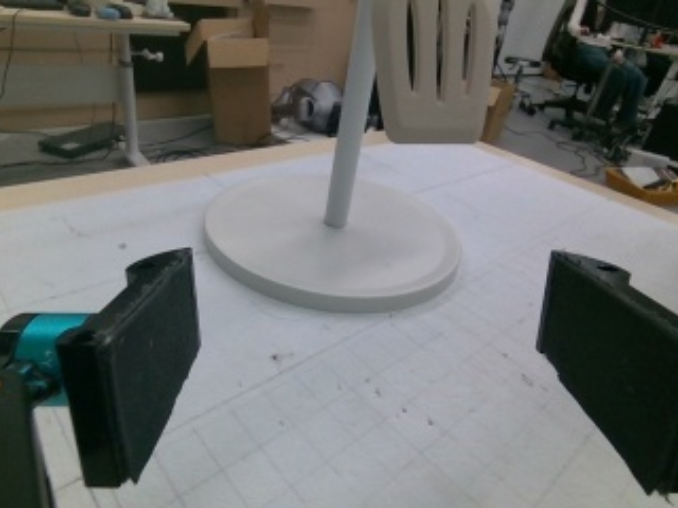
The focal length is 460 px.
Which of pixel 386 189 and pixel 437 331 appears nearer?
pixel 437 331

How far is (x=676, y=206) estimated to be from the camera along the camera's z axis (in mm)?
2448

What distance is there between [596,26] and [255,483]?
424.1cm

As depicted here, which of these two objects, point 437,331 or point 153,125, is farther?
point 153,125

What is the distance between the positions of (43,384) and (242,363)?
18.2 cm

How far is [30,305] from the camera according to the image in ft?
0.864

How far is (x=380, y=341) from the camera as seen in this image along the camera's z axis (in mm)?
282

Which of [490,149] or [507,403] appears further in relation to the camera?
[490,149]

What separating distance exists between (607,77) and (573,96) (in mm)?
259

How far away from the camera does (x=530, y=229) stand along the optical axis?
1.492 feet

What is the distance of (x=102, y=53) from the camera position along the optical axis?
2.084 metres

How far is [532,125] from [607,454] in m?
3.845

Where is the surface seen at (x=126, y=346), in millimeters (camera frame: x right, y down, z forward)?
(-33, 14, 71)

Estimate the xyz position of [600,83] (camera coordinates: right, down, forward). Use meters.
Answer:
(1.944, -1.269, 3.462)

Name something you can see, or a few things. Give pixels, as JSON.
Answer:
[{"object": "spatula blade", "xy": [435, 75]}]

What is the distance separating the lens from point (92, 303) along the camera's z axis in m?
0.272

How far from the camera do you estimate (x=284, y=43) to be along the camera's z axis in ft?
9.264

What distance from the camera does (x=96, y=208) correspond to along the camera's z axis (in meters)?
0.371
